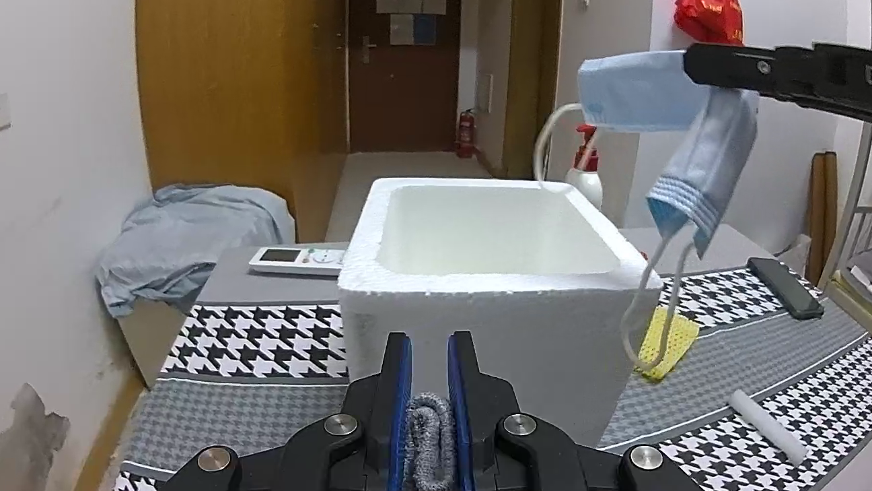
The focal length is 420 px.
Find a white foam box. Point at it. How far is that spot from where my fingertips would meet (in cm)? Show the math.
Where the fingertips would meet: at (427, 345), depth: about 13.1 cm
White foam box: at (430, 244), depth: about 35.4 cm
Ahead = object depth - fingertip depth = 35.4 - 13.1 = 22.3 cm
Right of the fingertips: about 0.2 cm
Down from the fingertips: about -2.9 cm
Total distance = sqrt(ahead^2 + right^2 + down^2) = sqrt(22.3^2 + 0.2^2 + (-2.9)^2) = 22.5 cm
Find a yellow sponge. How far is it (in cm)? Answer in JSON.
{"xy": [684, 332], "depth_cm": 38.2}
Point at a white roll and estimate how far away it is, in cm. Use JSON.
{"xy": [747, 408], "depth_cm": 27.7}
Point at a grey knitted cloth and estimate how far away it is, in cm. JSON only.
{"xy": [430, 465], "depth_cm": 8.6}
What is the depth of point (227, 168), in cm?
136.7
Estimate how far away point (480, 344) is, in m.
0.207
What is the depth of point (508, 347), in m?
0.208
